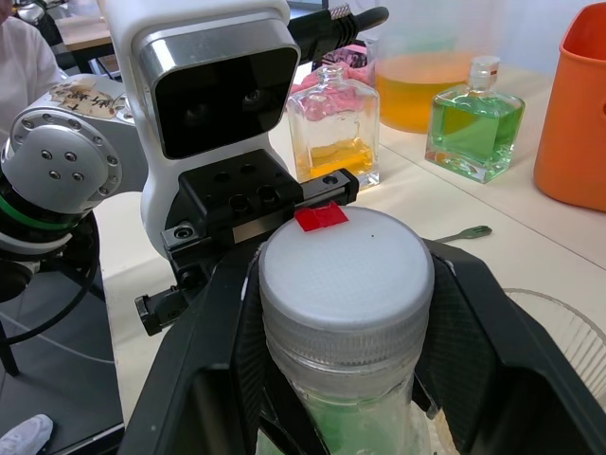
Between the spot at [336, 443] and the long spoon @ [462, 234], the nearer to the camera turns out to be the spot at [336, 443].
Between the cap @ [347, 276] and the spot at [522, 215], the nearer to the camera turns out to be the cap @ [347, 276].
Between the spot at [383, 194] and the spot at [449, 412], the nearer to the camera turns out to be the spot at [449, 412].
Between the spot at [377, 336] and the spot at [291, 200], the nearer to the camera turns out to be the spot at [377, 336].
